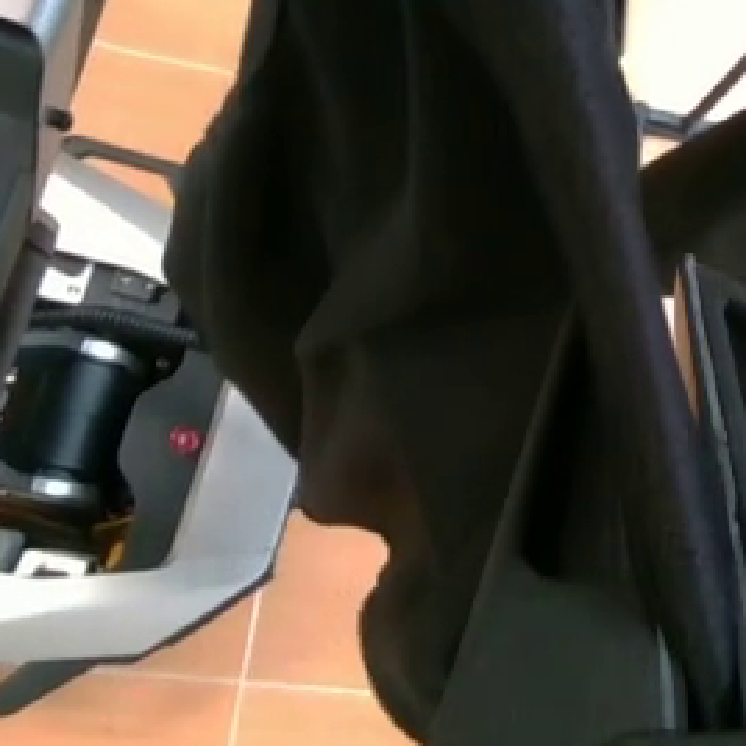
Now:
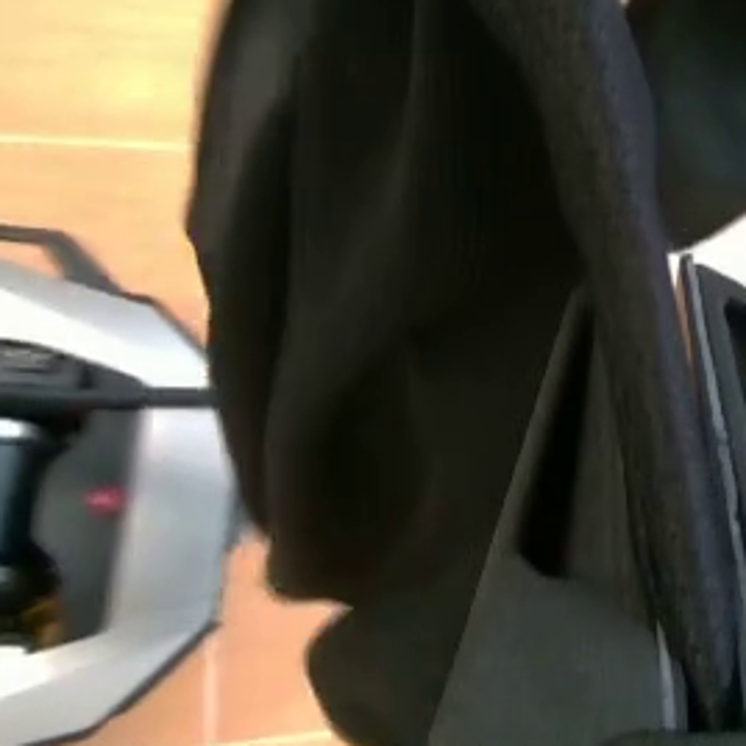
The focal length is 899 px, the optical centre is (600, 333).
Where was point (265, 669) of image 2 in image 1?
[306, 622]
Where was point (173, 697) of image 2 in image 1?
[219, 635]
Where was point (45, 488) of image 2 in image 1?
[133, 416]
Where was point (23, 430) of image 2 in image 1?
[119, 355]
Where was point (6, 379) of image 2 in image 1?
[111, 304]
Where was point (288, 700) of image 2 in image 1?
[324, 653]
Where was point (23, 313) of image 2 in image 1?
[135, 241]
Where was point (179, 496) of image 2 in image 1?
[256, 449]
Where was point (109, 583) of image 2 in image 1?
[179, 521]
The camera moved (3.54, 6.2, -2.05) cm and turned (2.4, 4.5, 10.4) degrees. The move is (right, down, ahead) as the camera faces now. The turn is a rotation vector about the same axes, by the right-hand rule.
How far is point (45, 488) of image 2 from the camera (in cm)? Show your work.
Match in image 1: (133, 416)
Lens distortion: too large to triangulate
Depth by eye ~ 93.1 cm
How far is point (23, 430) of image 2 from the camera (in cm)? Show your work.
Match in image 1: (119, 355)
Lens distortion: too large to triangulate
Depth by eye ~ 93.6 cm
